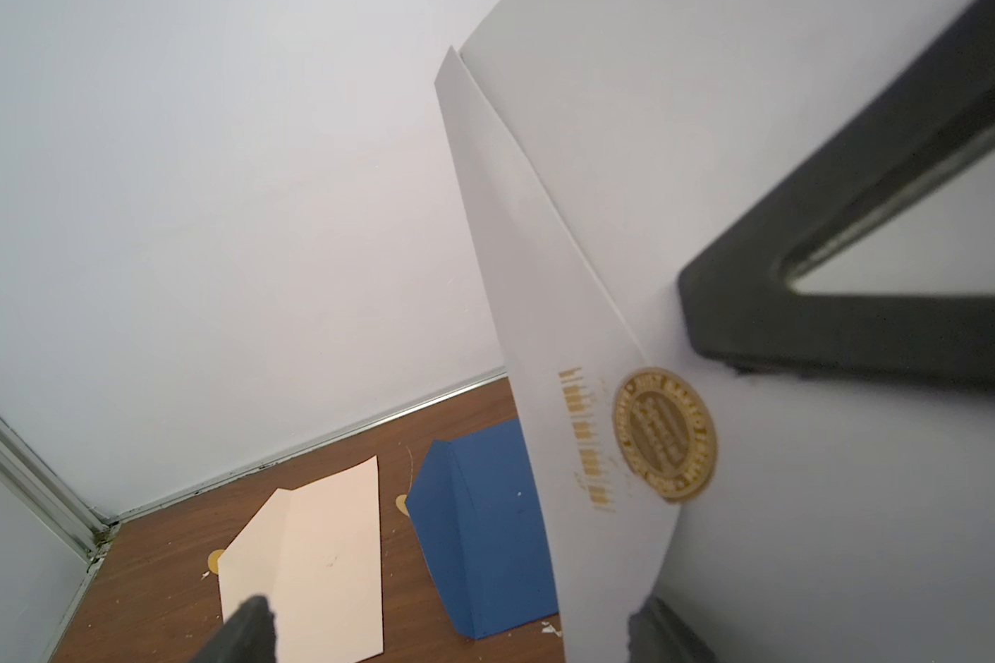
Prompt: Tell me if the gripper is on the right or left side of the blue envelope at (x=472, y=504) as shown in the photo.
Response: left

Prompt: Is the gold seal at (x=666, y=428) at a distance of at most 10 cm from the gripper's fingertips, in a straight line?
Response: Yep

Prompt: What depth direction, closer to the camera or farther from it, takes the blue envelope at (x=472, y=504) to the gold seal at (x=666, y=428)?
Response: closer

